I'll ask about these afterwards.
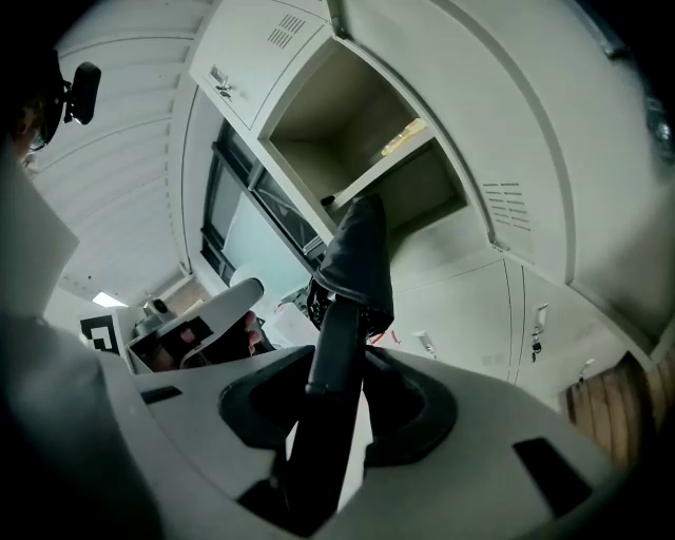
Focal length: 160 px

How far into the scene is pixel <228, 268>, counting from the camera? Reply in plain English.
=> The camera's distance to pixel <228, 268> comes out to 252.7 cm.
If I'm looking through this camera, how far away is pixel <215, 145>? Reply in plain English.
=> From where the picture was taken, pixel <215, 145> is about 113.1 cm away.
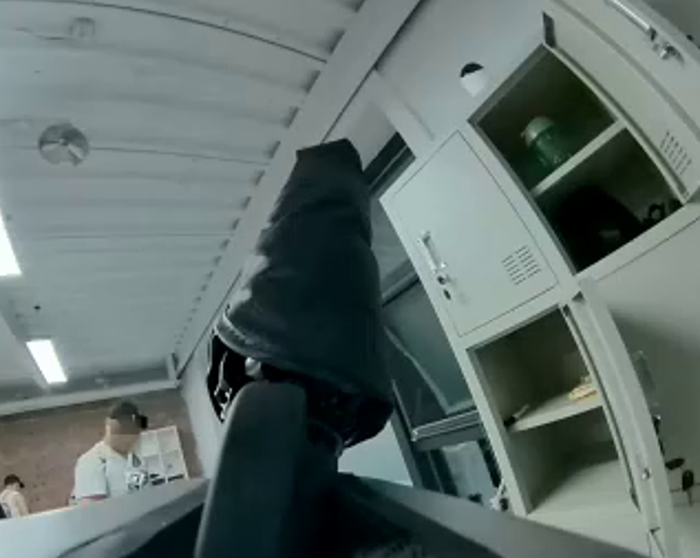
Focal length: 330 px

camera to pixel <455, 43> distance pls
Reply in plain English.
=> The image puts pixel <455, 43> at a depth of 124.6 cm.
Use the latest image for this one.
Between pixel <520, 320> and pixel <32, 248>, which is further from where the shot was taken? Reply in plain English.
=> Looking at pixel <32, 248> and pixel <520, 320>, the one further back is pixel <32, 248>.
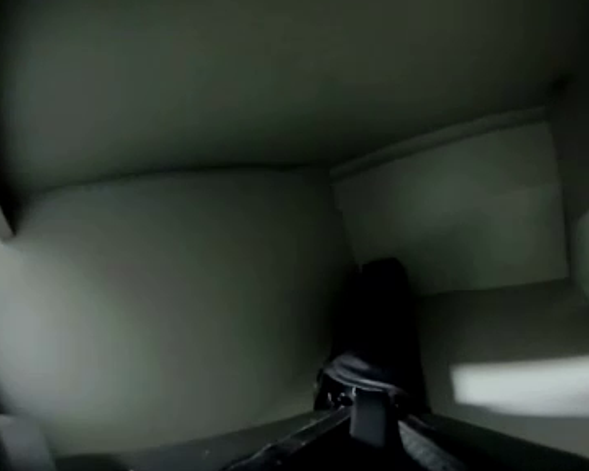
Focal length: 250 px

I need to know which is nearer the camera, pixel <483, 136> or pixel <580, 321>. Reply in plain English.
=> Between pixel <483, 136> and pixel <580, 321>, the one closer to the camera is pixel <580, 321>.
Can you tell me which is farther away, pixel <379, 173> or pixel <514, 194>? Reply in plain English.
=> Given pixel <379, 173> and pixel <514, 194>, the farther one from the lens is pixel <379, 173>.
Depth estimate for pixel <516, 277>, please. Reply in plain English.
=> The estimated depth of pixel <516, 277> from the camera is 21.9 cm.
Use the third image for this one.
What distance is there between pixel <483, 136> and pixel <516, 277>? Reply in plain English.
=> A straight line from pixel <483, 136> to pixel <516, 277> would be 18.2 cm long.
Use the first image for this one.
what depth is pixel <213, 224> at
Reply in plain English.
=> From where the picture was taken, pixel <213, 224> is about 216.2 cm away.
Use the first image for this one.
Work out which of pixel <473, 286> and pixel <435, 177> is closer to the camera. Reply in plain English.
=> From the camera's viewpoint, the closer of pixel <473, 286> and pixel <435, 177> is pixel <473, 286>.
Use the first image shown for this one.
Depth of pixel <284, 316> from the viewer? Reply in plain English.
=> The image puts pixel <284, 316> at a depth of 126.3 cm.
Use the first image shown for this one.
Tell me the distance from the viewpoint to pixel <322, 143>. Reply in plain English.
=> As far as I can tell, pixel <322, 143> is 51.4 cm from the camera.
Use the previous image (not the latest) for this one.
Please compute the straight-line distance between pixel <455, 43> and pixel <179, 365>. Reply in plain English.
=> The 3D distance between pixel <455, 43> and pixel <179, 365> comes to 461.9 cm.
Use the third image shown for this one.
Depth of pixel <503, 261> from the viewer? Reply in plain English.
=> Pixel <503, 261> sits 23.1 cm from the camera.
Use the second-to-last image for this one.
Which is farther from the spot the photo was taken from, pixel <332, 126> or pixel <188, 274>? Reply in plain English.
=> In terms of distance to the camera, between pixel <332, 126> and pixel <188, 274> the larger belongs to pixel <188, 274>.
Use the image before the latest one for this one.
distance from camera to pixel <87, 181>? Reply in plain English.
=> As far as I can tell, pixel <87, 181> is 151.8 cm from the camera.
